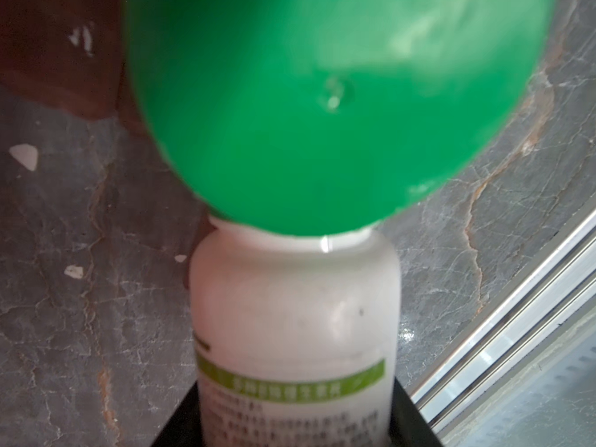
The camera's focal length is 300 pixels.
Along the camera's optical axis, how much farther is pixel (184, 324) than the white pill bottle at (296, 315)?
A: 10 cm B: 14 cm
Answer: A
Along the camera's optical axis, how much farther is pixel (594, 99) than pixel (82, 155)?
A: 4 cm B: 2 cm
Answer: B
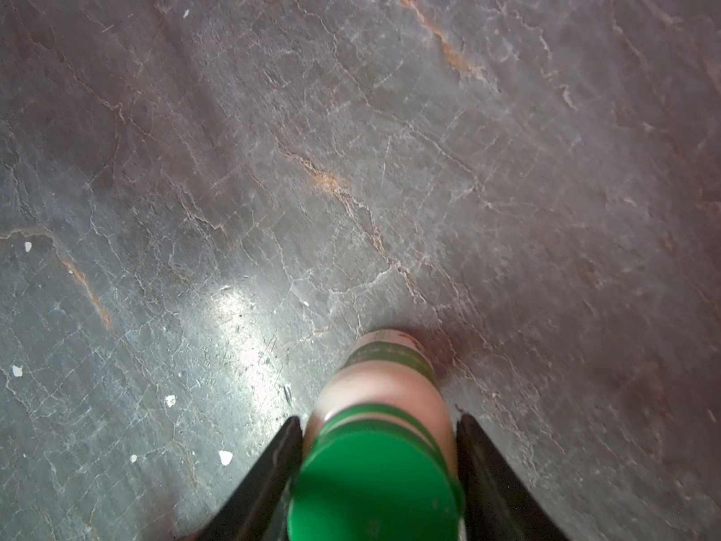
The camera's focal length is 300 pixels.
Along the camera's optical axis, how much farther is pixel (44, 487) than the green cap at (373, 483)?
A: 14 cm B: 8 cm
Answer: A
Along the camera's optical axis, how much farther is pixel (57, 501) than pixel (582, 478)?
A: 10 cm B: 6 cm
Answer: B
